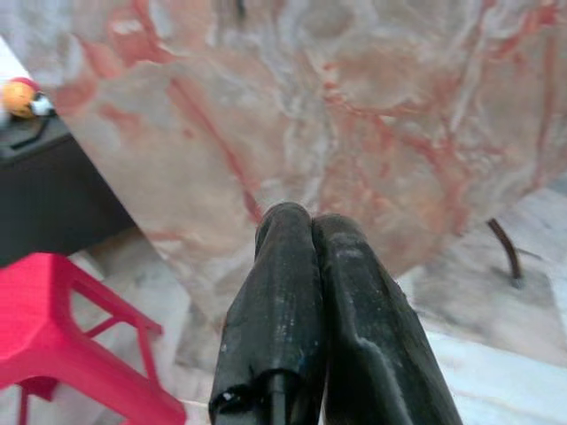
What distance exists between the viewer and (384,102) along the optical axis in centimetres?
48.1

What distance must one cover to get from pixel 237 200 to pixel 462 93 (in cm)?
37.3

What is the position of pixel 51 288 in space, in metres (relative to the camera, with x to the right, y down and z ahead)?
(-0.439, 0.151, 0.675)

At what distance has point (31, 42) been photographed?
304mm

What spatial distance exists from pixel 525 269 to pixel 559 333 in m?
0.162

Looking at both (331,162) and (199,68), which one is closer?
(199,68)

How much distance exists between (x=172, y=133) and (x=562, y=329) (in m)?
0.904

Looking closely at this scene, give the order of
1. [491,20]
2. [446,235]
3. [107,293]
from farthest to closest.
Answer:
[107,293]
[446,235]
[491,20]

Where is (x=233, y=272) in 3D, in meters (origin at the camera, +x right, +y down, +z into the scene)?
(-0.072, 0.093, 0.521)

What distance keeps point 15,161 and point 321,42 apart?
84.8 centimetres

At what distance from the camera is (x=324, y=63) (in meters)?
0.419

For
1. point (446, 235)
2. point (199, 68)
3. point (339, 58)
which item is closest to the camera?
point (199, 68)

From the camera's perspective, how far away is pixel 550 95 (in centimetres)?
62.4

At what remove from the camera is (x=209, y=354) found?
3.094 ft

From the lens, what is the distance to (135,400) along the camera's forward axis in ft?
2.446

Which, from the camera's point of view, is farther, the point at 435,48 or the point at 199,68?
the point at 435,48

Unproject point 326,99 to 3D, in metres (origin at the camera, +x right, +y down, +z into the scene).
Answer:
(0.055, -0.137, 0.444)

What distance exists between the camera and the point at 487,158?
63.3 cm

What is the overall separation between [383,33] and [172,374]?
0.917m

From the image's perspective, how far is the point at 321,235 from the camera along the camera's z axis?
0.261 feet

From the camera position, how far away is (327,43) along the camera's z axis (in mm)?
410

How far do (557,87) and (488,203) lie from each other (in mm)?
231

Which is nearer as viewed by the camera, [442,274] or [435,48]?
[435,48]
